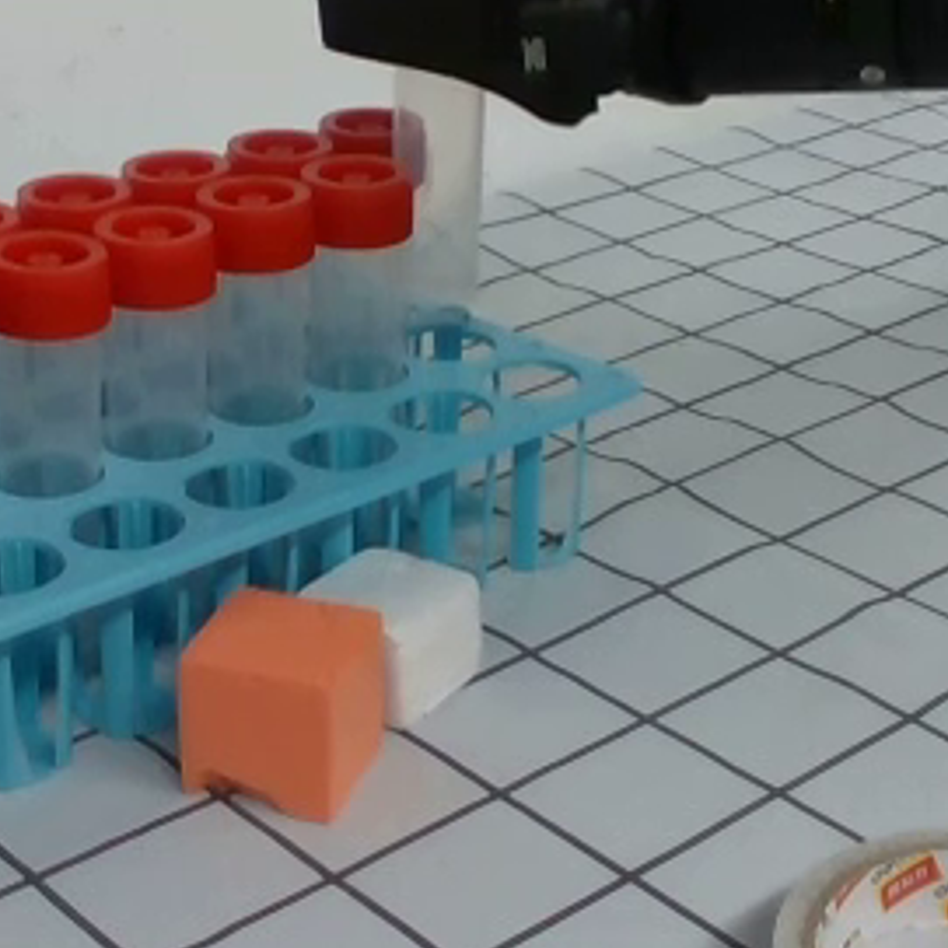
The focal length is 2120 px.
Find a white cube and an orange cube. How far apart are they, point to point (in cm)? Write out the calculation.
White cube: pixel (432, 603), depth ≈ 51.0 cm
Orange cube: pixel (285, 683), depth ≈ 46.7 cm
Difference across the image ≈ 3.6 cm
Depth difference = 51.0 − 46.7 = 4.3 cm
Total distance = √(difference across the image² + depth difference²) = √(3.6² + 4.3²) = 5.6 cm
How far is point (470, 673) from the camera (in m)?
0.532
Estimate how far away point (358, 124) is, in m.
0.581
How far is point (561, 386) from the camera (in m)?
0.622
